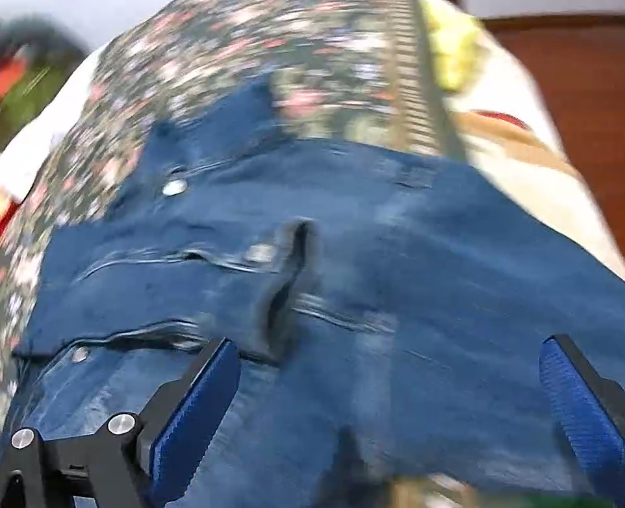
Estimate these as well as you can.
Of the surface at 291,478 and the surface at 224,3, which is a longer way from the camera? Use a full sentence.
Depth comparison of the surface at 291,478 and the surface at 224,3: the farther is the surface at 224,3.

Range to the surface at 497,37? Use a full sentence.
Relative to the camera, the surface at 497,37 sits at a depth of 1.384 meters.

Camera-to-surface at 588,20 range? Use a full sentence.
The estimated depth of the surface at 588,20 from the camera is 1.253 meters.

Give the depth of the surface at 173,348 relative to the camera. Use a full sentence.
The surface at 173,348 sits 0.268 meters from the camera.

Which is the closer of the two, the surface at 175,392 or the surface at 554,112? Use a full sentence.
Between the surface at 175,392 and the surface at 554,112, the lens is nearest to the surface at 175,392.

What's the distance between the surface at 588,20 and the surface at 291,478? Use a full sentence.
Measured point to point, the surface at 588,20 and the surface at 291,478 are 2.007 meters apart.

